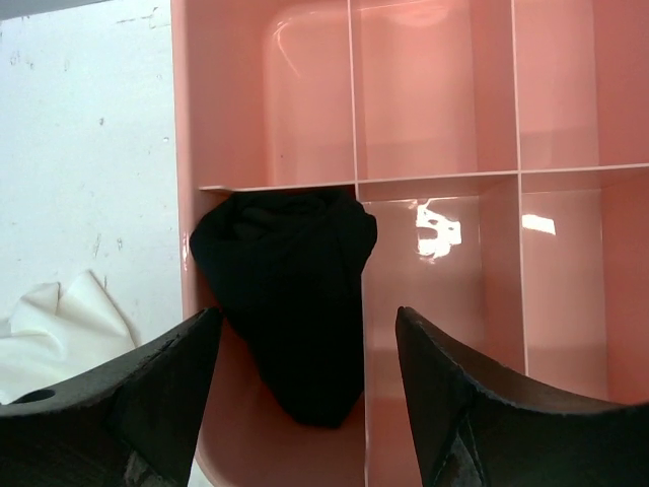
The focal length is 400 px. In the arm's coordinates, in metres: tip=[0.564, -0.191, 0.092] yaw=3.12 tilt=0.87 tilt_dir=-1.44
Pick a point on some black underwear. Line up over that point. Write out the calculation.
Black underwear: pixel (290, 294)
Going straight down, the gripper lands at: (309, 312)
Gap right in the picture: about -0.006 m
Gap up in the picture: about 0.007 m
Picture right, in the arm's axes = (cos(yaw), sin(yaw)) = (cos(3.12), sin(3.12)) = (-1.000, 0.022)
Picture up, in the arm's axes = (-sin(yaw), cos(yaw)) = (-0.022, -1.000)
Move = gap right * picture right + gap up * picture up = -0.006 * (-1.000, 0.022) + 0.007 * (-0.022, -1.000) = (0.006, -0.007) m
New position = tip + move = (0.564, -0.191) + (0.006, -0.007) = (0.570, -0.198) m
Length of the move = sqrt(0.006^2 + (-0.007)^2) = 0.009 m
Already lined up (within 0.02 m)? 0.009 < 0.02, so yes
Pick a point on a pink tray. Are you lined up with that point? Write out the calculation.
Pink tray: pixel (188, 152)
Going straight down, the gripper lands at: (309, 312)
Gap right in the picture: about -0.045 m
Gap up in the picture: about 0.059 m
Picture right, in the arm's axes = (cos(yaw), sin(yaw)) = (cos(3.12), sin(3.12)) = (-1.000, 0.022)
Picture up, in the arm's axes = (-sin(yaw), cos(yaw)) = (-0.022, -1.000)
Move = gap right * picture right + gap up * picture up = -0.045 * (-1.000, 0.022) + 0.059 * (-0.022, -1.000) = (0.044, -0.060) m
New position = tip + move = (0.564, -0.191) + (0.044, -0.060) = (0.608, -0.251) m
Length of the move = sqrt(0.044^2 + (-0.060)^2) = 0.074 m
Lined up (within 0.02 m)? 0.074 >= 0.02, so no
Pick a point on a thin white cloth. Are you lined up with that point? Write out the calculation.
Thin white cloth: pixel (61, 325)
Going straight down, the gripper lands at: (309, 312)
Gap right in the picture: about -0.165 m
Gap up in the picture: about -0.022 m
Picture right, in the arm's axes = (cos(yaw), sin(yaw)) = (cos(3.12), sin(3.12)) = (-1.000, 0.022)
Picture up, in the arm's axes = (-sin(yaw), cos(yaw)) = (-0.022, -1.000)
Move = gap right * picture right + gap up * picture up = -0.165 * (-1.000, 0.022) + (-0.022) * (-0.022, -1.000) = (0.165, 0.018) m
New position = tip + move = (0.564, -0.191) + (0.165, 0.018) = (0.729, -0.173) m
Length of the move = sqrt(0.165^2 + 0.018^2) = 0.166 m
Lined up (within 0.02 m)? 0.166 >= 0.02, so no
